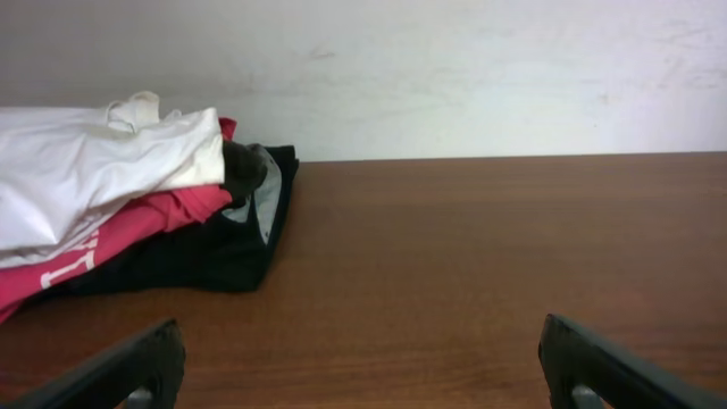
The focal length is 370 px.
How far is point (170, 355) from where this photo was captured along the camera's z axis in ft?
0.294

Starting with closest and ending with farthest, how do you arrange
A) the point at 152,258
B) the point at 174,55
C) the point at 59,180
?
the point at 59,180 < the point at 152,258 < the point at 174,55

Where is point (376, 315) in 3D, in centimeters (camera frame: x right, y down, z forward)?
(1.0, 9.8, 33.0)

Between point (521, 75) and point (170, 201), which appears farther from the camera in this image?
point (521, 75)

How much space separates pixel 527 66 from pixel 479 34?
93 mm

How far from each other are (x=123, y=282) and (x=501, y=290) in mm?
358

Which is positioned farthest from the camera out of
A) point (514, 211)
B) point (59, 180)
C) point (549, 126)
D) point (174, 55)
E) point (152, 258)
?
point (549, 126)

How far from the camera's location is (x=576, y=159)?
0.627 metres

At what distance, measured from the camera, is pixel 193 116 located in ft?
1.100

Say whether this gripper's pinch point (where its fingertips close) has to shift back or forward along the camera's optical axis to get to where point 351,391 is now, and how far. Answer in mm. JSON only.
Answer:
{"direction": "forward", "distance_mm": 172}

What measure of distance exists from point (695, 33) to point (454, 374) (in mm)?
638

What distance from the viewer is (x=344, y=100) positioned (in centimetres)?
58.5

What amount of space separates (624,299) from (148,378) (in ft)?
1.292

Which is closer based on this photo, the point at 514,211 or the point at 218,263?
the point at 218,263

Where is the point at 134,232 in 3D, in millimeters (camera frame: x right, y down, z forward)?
(-201, 23, 319)

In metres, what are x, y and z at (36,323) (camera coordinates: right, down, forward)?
(-0.291, 0.104, 0.324)

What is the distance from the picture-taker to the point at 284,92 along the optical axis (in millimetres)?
577

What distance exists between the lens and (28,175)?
289 millimetres

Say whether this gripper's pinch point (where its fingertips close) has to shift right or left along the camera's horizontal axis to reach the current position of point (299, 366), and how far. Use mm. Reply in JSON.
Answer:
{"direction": "left", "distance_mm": 50}

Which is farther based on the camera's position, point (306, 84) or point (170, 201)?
point (306, 84)

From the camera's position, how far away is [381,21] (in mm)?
531

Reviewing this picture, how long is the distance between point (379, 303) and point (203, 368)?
0.154 meters

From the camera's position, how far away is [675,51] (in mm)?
561

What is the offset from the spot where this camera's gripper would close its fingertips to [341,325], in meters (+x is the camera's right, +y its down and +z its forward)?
(-0.019, 0.070, 0.224)

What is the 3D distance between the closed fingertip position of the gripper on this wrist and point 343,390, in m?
0.200

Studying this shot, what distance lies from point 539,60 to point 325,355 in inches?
20.78

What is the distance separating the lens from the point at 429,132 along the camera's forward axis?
0.614m
